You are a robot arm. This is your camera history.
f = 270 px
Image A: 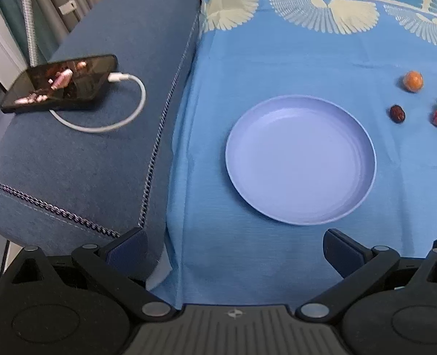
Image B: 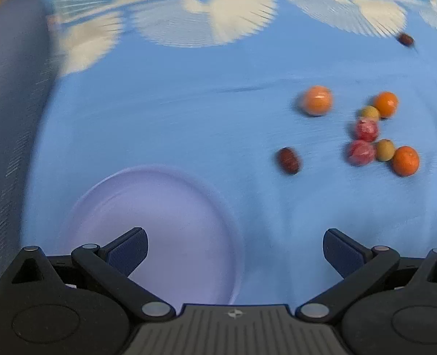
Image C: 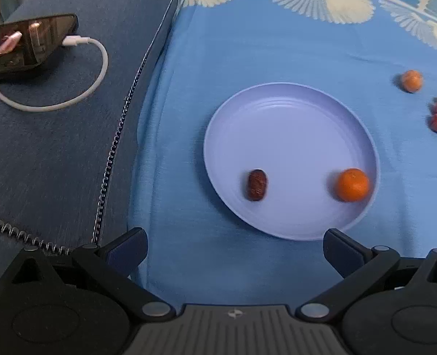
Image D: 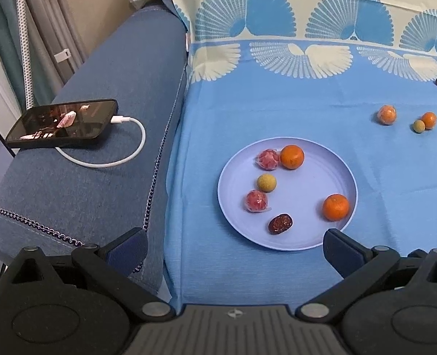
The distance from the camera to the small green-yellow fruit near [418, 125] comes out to 41.3 cm.
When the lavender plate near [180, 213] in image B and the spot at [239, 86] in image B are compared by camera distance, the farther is the spot at [239, 86] in image B.
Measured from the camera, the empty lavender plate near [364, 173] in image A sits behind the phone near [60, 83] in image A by 5.8 cm.
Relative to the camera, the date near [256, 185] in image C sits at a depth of 26.7 cm.
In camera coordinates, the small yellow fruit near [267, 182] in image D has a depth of 38.4 cm.
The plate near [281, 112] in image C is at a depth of 32.1 cm.
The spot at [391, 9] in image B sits 40.9 cm from the camera.
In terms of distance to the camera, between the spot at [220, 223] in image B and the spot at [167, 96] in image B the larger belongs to the spot at [167, 96] in image B.
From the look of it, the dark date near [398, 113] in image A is 34.7 cm from the camera.
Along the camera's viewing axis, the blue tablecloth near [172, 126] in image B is 34.3 cm out.
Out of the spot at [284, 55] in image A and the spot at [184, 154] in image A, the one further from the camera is the spot at [284, 55] in image A.
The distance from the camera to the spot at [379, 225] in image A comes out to 29.2 cm.
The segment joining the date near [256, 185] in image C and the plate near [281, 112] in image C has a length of 11.2 cm.
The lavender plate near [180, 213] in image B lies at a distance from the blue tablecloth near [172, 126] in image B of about 12.2 cm.
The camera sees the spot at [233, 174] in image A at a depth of 34.0 cm.
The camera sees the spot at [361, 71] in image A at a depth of 41.7 cm.
